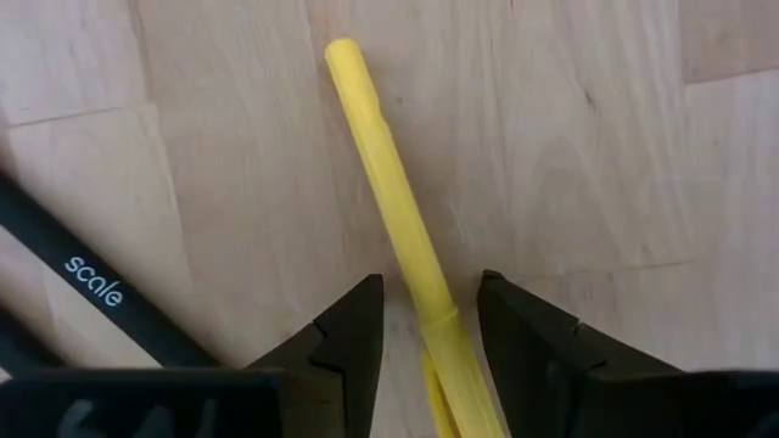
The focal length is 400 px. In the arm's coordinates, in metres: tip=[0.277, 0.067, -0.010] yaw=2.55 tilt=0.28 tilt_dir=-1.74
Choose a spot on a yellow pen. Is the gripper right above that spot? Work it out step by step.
Yellow pen: at (394, 208)
Spot straight below the gripper: (428, 289)
Error right in the image ≈ -0.008 m
Error up in the image ≈ 0.022 m
Image right, in the arm's axes = (cos(yaw), sin(yaw)) = (cos(2.55), sin(2.55)) = (-0.830, 0.558)
Image up, in the arm's axes = (-sin(yaw), cos(yaw)) = (-0.558, -0.830)
Move = error right × image right + error up × image up = -0.008 × (-0.830, 0.558) + 0.022 × (-0.558, -0.830) = (-0.006, -0.023) m
Goal = tip + move = (0.277, 0.067) + (-0.006, -0.023) = (0.271, 0.044) m
Distance to move = √((-0.006)² + (-0.023)²) = 0.024 m
Lined up (within 0.02 m)? 0.024 ≥ 0.02, so no
